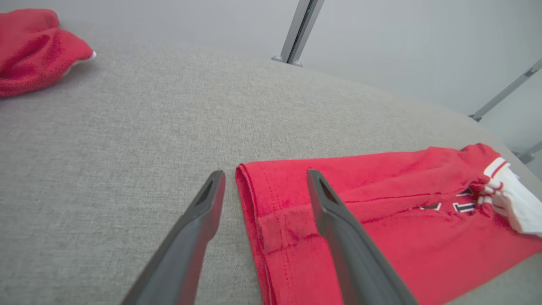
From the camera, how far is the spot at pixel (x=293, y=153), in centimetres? About 21 centimetres.
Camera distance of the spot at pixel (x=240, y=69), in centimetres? 29 centimetres or so.
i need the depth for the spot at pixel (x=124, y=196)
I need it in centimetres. I'd estimate 14 centimetres.
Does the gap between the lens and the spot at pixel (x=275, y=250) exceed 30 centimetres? No
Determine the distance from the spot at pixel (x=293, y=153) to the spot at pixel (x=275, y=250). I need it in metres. I get 0.10 metres.
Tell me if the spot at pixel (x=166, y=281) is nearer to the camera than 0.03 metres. No
